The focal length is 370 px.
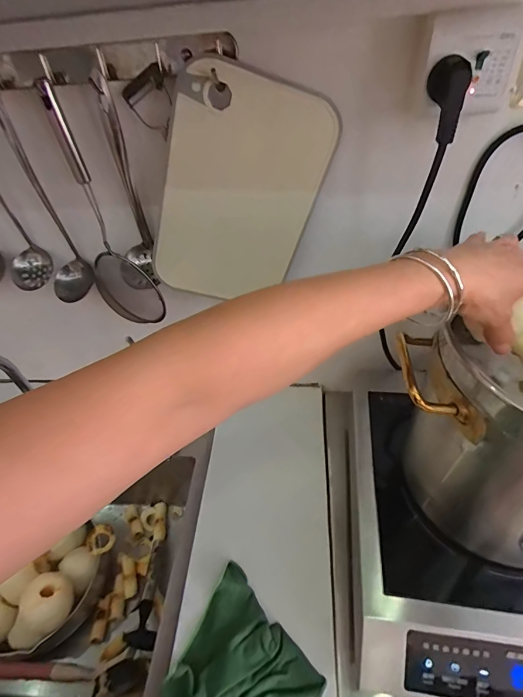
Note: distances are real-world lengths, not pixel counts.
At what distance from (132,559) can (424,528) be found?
1.758ft

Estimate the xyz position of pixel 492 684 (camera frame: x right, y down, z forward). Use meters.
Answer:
(0.244, 0.355, 0.392)

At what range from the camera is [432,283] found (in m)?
0.270

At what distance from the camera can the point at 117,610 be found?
0.672 m

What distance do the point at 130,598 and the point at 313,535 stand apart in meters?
0.369

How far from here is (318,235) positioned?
53.0cm

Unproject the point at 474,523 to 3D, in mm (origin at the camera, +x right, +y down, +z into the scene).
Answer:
(271, 224, 475)

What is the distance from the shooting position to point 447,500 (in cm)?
49.9

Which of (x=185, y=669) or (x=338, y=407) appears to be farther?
(x=338, y=407)

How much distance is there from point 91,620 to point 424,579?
22.79 inches

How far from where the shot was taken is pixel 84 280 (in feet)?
1.998

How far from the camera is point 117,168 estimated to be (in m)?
0.520

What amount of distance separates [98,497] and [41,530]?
0.091 feet

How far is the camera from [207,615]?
49.4cm

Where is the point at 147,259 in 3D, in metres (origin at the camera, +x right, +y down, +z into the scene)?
(-0.178, -0.139, 0.582)

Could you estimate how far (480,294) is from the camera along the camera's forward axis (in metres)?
0.286

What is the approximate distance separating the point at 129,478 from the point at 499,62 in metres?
0.483

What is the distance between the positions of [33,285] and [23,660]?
60.5 cm

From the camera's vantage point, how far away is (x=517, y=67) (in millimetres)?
392

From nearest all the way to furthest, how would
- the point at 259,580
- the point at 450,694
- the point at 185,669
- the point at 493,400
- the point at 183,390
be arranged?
1. the point at 183,390
2. the point at 493,400
3. the point at 450,694
4. the point at 185,669
5. the point at 259,580

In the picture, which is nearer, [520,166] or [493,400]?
[493,400]

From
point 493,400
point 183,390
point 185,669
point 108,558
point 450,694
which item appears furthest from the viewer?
point 108,558

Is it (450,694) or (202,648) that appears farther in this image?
(202,648)
